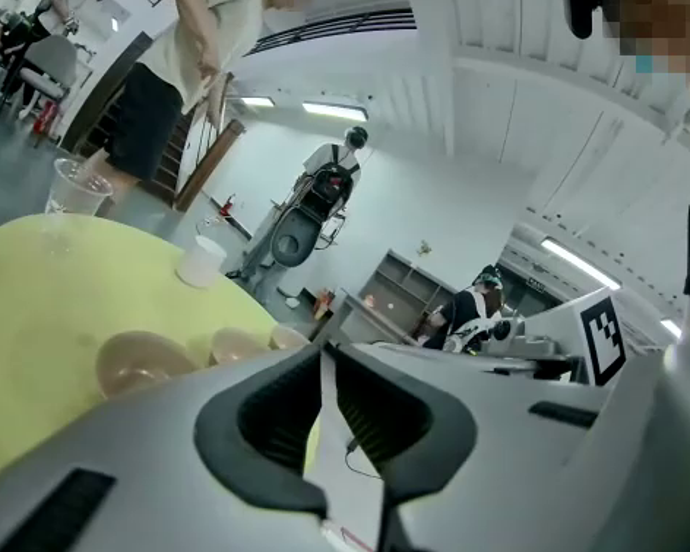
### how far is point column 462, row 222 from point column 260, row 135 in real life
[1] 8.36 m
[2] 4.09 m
[2] 4.09 m

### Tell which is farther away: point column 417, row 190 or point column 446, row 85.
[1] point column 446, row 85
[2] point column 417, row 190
[2] point column 417, row 190

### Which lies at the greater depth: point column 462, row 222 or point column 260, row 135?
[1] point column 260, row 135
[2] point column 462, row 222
[1] point column 260, row 135

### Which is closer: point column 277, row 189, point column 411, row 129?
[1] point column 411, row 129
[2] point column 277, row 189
[1] point column 411, row 129

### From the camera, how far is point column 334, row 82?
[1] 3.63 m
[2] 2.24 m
[2] 2.24 m

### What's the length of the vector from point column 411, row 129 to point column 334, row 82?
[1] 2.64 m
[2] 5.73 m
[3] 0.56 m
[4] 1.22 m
[4] 1.22 m

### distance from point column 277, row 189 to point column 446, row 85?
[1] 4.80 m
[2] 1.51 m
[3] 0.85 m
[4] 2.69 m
[4] 2.69 m

